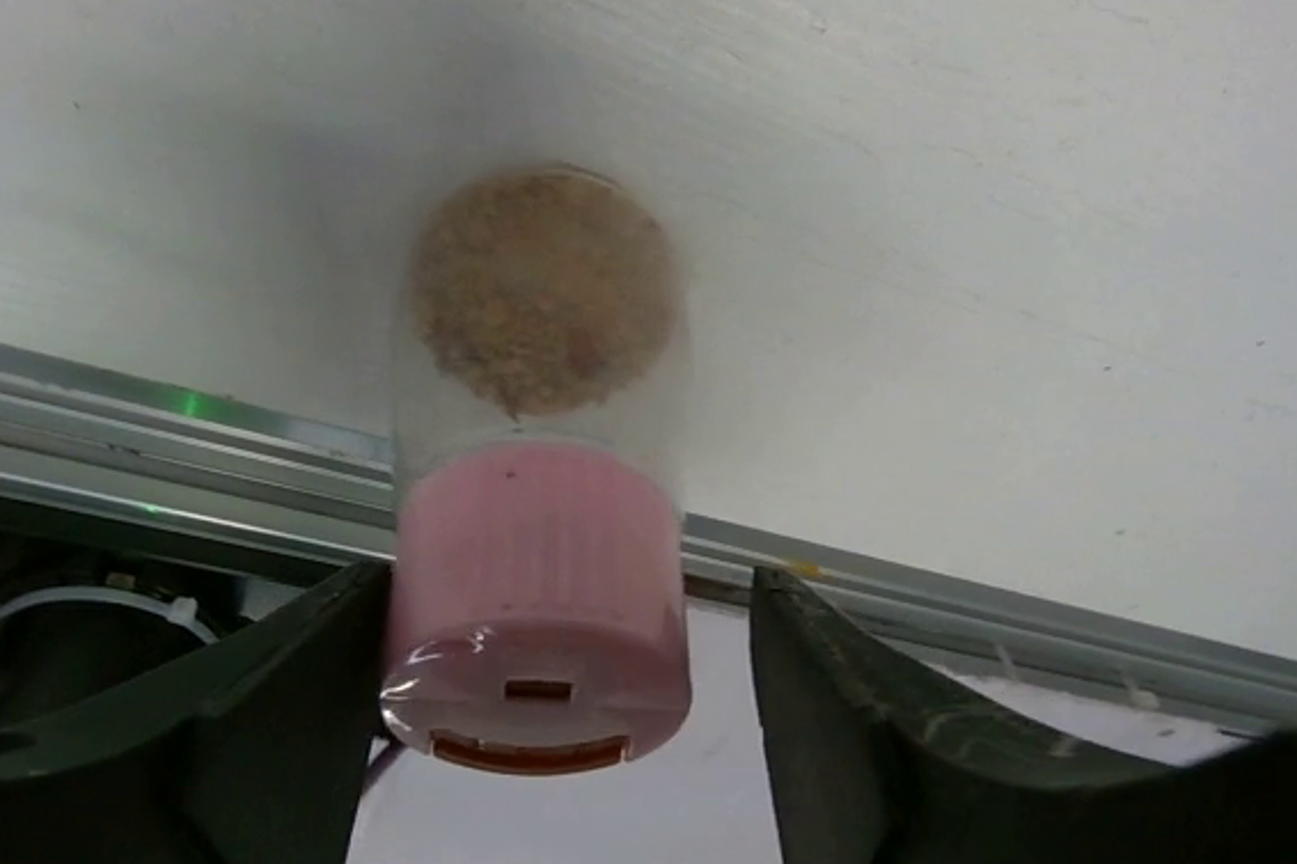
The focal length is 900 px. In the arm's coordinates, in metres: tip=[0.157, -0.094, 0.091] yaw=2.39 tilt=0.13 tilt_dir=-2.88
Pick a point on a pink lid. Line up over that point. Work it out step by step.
Pink lid: pixel (537, 592)
Spot straight below the gripper: (567, 584)
Gap right in the image ≈ -0.003 m
Gap up in the image ≈ 0.026 m
Image right, in the arm's axes = (cos(yaw), sin(yaw)) = (cos(2.39), sin(2.39)) = (-0.731, 0.683)
Image up, in the arm's axes = (-sin(yaw), cos(yaw)) = (-0.683, -0.731)
Move = gap right × image right + gap up × image up = -0.003 × (-0.731, 0.683) + 0.026 × (-0.683, -0.731) = (-0.016, -0.021) m
Target = tip + move = (0.157, -0.094) + (-0.016, -0.021) = (0.141, -0.115) m
Distance to move = √((-0.016)² + (-0.021)²) = 0.026 m
Lined up before moving (within 0.02 m)? 0.026 ≥ 0.02, so no
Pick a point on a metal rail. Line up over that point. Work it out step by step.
Metal rail: pixel (1030, 624)
Spot straight below the gripper: (567, 584)
Gap right in the image ≈ 0.160 m
Gap up in the image ≈ -0.138 m
Image right, in the arm's axes = (cos(yaw), sin(yaw)) = (cos(2.39), sin(2.39)) = (-0.731, 0.683)
Image up, in the arm's axes = (-sin(yaw), cos(yaw)) = (-0.683, -0.731)
Move = gap right × image right + gap up × image up = 0.160 × (-0.731, 0.683) + (-0.138) × (-0.683, -0.731) = (-0.023, 0.210) m
Target = tip + move = (0.157, -0.094) + (-0.023, 0.210) = (0.134, 0.116) m
Distance to move = √((-0.023)² + 0.210²) = 0.211 m
Lined up before moving (within 0.02 m)? 0.211 ≥ 0.02, so no
